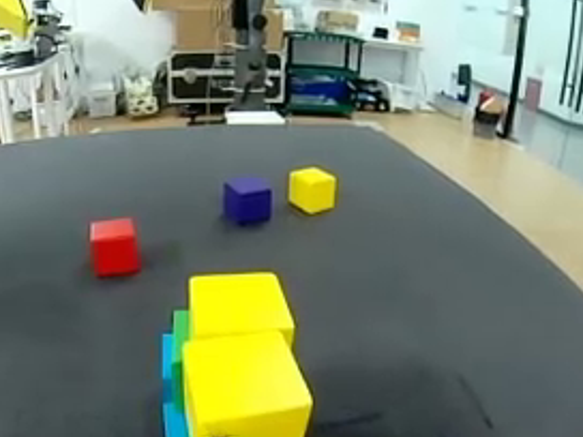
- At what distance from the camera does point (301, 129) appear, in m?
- I'd say 0.665 m.
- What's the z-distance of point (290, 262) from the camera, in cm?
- Maybe 33.2 cm.
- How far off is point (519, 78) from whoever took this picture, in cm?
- Around 400.0 cm.
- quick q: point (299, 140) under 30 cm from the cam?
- Nope.
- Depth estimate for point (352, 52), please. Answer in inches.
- Looks like 173.6 in.
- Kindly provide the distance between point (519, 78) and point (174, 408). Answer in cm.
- I get 475.2 cm.
